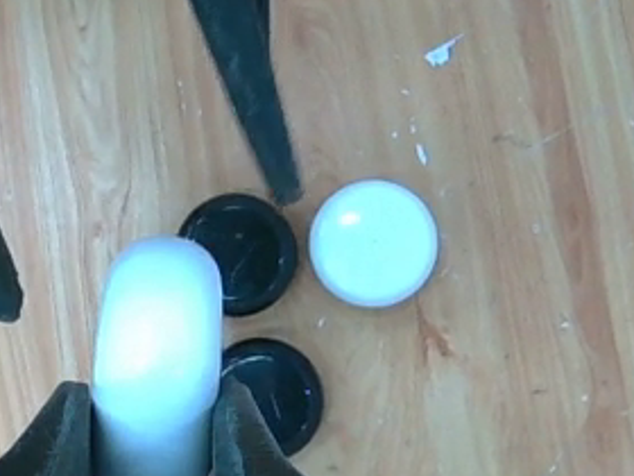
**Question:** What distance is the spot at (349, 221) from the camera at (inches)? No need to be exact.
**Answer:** 14in

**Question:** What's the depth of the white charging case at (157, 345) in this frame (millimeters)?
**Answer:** 129mm

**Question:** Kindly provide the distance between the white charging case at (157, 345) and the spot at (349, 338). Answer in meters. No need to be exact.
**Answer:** 0.23m

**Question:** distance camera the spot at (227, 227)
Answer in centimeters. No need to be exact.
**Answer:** 35cm

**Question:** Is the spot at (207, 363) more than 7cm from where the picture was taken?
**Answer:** yes

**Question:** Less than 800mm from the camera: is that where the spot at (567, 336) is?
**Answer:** yes

